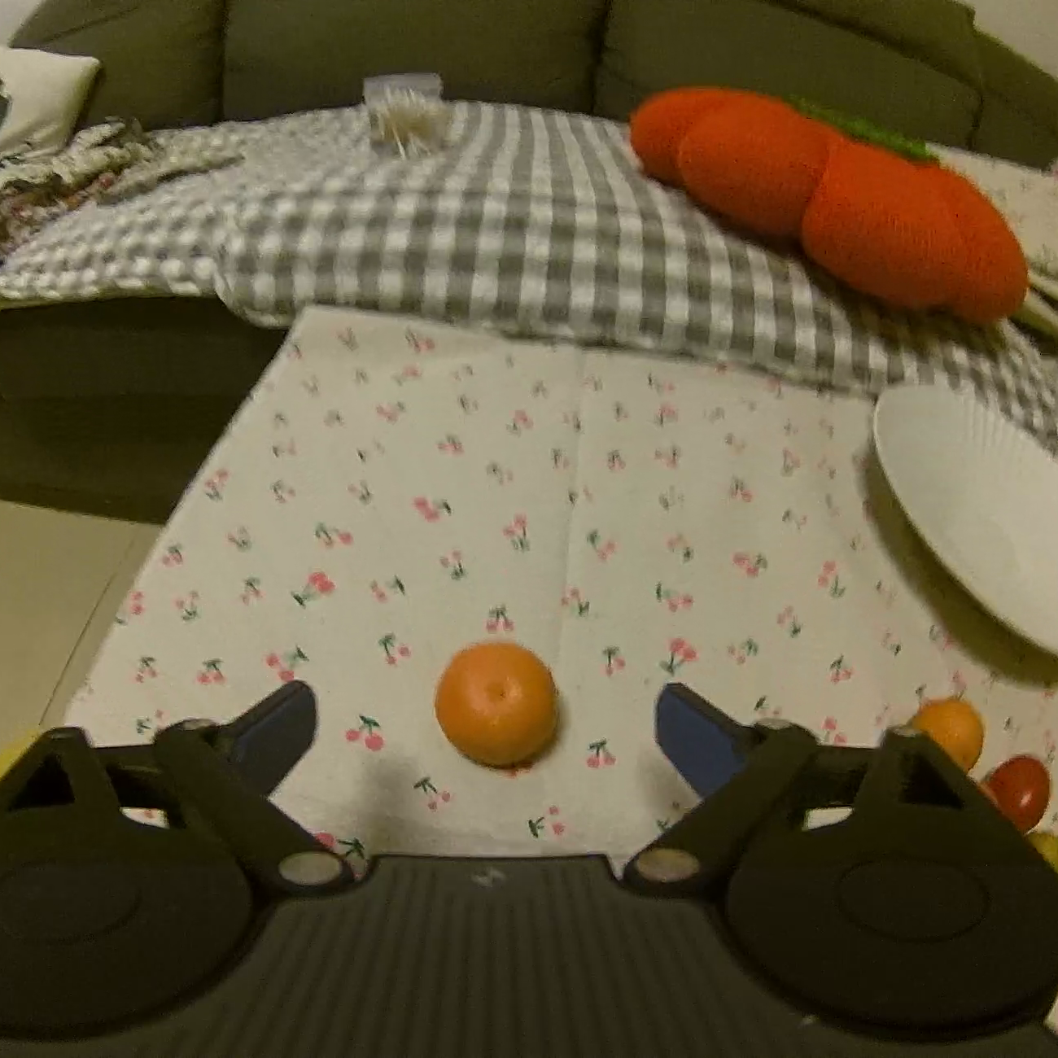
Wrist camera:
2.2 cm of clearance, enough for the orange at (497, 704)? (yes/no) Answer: no
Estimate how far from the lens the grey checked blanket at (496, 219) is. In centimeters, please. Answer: That's 35.4 cm.
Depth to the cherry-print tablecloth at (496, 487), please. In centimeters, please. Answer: Depth: 28.6 cm.
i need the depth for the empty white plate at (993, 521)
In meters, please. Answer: Close to 0.287 m.
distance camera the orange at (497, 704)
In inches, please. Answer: Estimated at 7.3 in.
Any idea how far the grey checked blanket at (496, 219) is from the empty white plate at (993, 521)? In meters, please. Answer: 0.380 m
